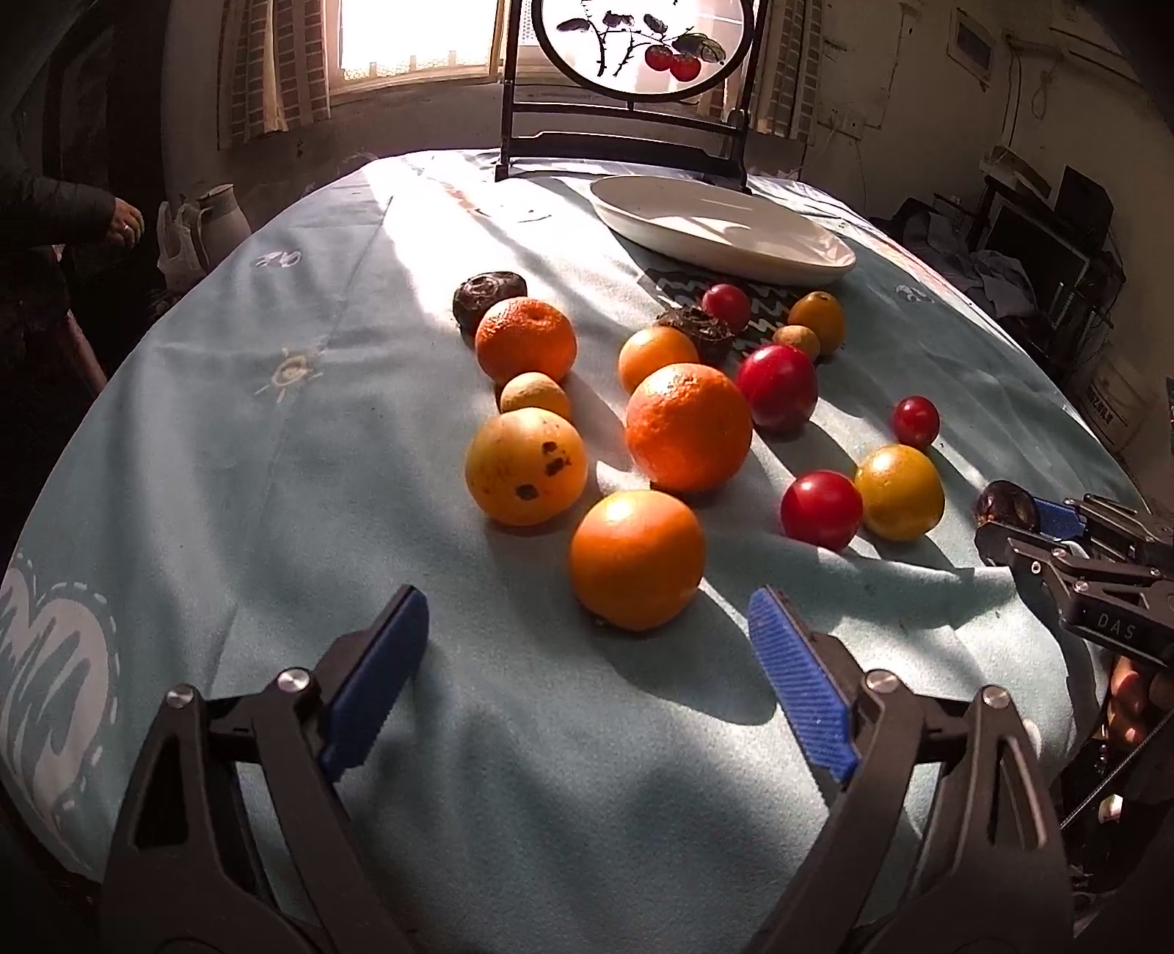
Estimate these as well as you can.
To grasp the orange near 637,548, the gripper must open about 0.037 meters.
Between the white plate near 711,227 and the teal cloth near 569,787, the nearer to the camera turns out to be the teal cloth.
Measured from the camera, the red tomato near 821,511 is 0.139 meters away.
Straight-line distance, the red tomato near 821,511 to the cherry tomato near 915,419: 0.114 meters.
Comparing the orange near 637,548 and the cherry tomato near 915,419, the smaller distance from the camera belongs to the orange.
